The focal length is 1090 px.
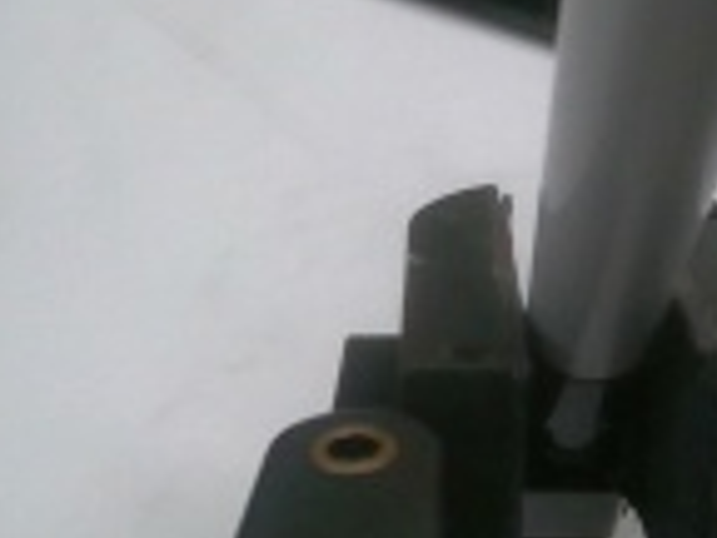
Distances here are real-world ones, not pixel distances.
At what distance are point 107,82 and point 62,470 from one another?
0.07 m

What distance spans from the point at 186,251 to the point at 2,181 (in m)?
0.05

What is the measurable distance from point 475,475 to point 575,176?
0.03m

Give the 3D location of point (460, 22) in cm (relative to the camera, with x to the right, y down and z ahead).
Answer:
(1.5, -3.6, 15.6)

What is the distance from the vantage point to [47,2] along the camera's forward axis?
20.5 centimetres

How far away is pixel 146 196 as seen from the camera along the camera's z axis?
17.1cm

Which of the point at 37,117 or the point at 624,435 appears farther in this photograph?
the point at 37,117

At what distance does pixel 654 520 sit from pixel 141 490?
0.263 feet

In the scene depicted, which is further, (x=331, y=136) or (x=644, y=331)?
(x=331, y=136)

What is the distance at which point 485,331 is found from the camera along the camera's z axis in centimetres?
8.2

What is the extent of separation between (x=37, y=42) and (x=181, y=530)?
102mm

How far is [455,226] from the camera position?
3.93 inches

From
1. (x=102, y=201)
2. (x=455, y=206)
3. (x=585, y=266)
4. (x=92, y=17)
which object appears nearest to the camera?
(x=585, y=266)

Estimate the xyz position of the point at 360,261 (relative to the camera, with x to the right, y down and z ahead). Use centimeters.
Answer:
(0.1, -0.1, 14.6)

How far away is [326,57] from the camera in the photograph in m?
0.17

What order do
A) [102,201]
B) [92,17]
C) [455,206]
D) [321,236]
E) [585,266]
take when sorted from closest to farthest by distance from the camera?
1. [585,266]
2. [455,206]
3. [321,236]
4. [102,201]
5. [92,17]

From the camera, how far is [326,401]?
139 millimetres

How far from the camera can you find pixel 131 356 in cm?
15.8

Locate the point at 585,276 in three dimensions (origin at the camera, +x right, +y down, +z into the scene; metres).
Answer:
(0.016, 0.000, 0.074)

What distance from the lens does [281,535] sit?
6.5 centimetres

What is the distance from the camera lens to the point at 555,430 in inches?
3.58
